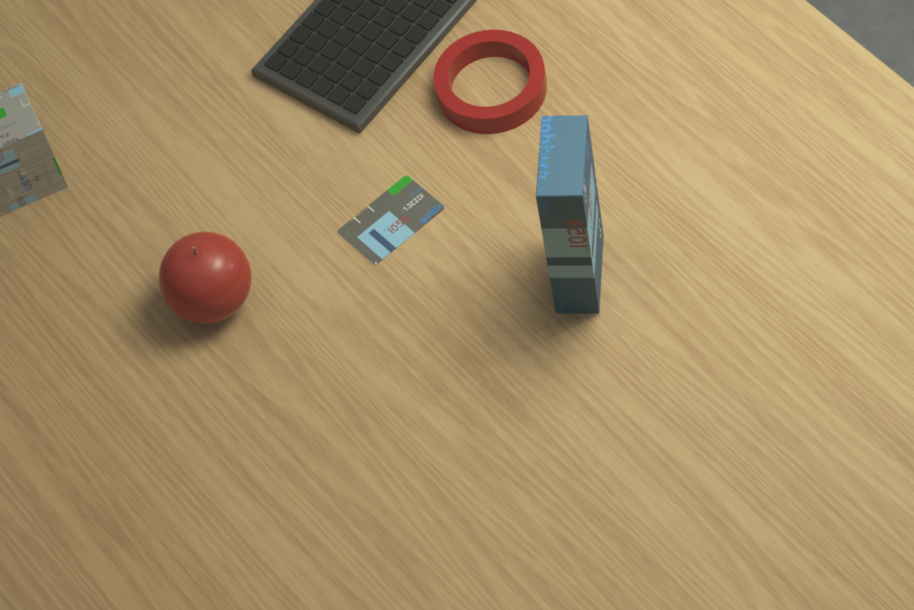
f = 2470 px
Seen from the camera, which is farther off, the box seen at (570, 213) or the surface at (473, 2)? The surface at (473, 2) sits farther back.
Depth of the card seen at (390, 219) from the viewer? Its depth is about 2.23 meters.
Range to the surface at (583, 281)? 2.11 meters or so.
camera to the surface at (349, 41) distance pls I'd estimate 2.33 meters.
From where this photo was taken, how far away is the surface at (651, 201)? Somewhere near 2.21 meters.
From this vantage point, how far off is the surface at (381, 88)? Maybe 2.30 meters.
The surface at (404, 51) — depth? Close to 2.32 meters.
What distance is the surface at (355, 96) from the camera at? 2.29 meters or so.
